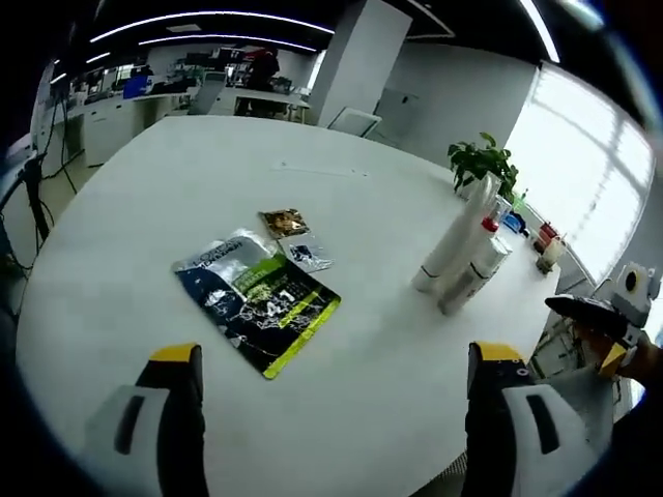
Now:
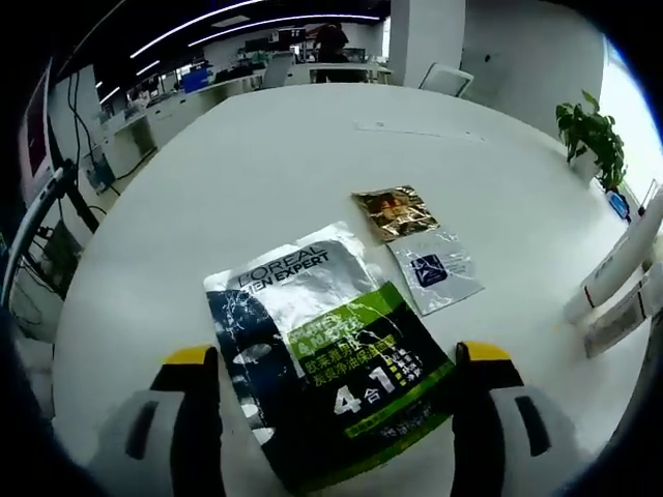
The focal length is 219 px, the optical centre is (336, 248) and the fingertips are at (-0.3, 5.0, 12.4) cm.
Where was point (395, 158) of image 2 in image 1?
[290, 190]
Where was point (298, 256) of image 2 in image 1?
[225, 245]
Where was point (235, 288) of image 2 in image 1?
[194, 267]
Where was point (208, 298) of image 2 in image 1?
[177, 275]
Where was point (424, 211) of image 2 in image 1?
[302, 223]
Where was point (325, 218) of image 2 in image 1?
[240, 225]
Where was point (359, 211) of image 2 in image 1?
[262, 222]
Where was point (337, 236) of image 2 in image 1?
[247, 235]
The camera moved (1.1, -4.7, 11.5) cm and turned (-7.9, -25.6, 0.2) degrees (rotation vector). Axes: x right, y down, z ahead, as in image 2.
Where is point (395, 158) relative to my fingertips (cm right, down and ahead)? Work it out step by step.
Match in image 1: (290, 190)
Lens distortion: small
With the camera's turn undone = (290, 190) rotated by (7.9, 25.6, -0.2) degrees = (390, 155)
Parallax in x = 390 - 395 = -5 px, too small to triangulate
Depth by eye ≈ 25.7 cm
Right of the camera ≈ 7.6 cm
Down from the camera ≈ -11.4 cm
From the fingertips = (right, down, depth) - fingertips = (7.6, -11.4, 25.7) - (-0.3, 5.0, 12.4) = (7.9, -16.4, 13.3) cm
Would the fingertips close on that exact spot? no
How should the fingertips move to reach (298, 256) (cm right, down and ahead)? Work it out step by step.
Match in image 1: (225, 245)
Lens distortion: small
With the camera's turn undone = (225, 245) rotated by (7.9, 25.6, -0.2) degrees = (331, 216)
Parallax in y = 216 - 256 = -40 px
Pixels from centre = 216 - 248 = -32 px
Depth = (focal length * move down - pixels from centre * move ahead) / parallax = (219 * (-4.7) - (-32) * 11.5) / (-40) = (-1029.3 - (-368)) / (-40) = -661.3 / (-40) = 16.5 cm
Right of the camera = (x - centre x) * depth / focal length = (298 - 336) * 16.5 / 219 = -2.9 cm
Down from the camera = (y - centre y) * depth / focal length = (256 - 248) * 16.5 / 219 = 0.6 cm
From the fingertips = (right, down, depth) - fingertips = (-2.9, 0.6, 16.5) - (-0.3, 5.0, 12.4) = (-2.6, -4.4, 4.1) cm
Would the fingertips close on that exact spot? no
